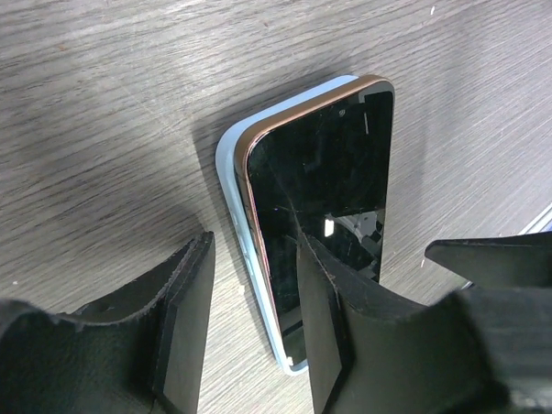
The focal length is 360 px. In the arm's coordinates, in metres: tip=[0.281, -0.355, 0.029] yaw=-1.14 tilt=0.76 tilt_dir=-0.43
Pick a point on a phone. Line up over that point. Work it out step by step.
Phone: at (325, 176)
Where the gripper would land: (254, 240)
Offset right in the picture ≈ 0.030 m
Offset up in the picture ≈ 0.025 m
Picture right, in the arm's axes = (cos(yaw), sin(yaw)) = (cos(-1.14), sin(-1.14)) = (0.418, -0.909)
Picture up, in the arm's axes = (-sin(yaw), cos(yaw)) = (0.909, 0.418)
Move = offset right × picture right + offset up × picture up = 0.030 × (0.418, -0.909) + 0.025 × (0.909, 0.418) = (0.035, -0.017) m
Target = tip + move = (0.281, -0.355) + (0.035, -0.017) = (0.316, -0.372) m
Distance to move = √(0.035² + (-0.017)²) = 0.039 m
Already lined up (within 0.02 m)? 0.039 ≥ 0.02, so no
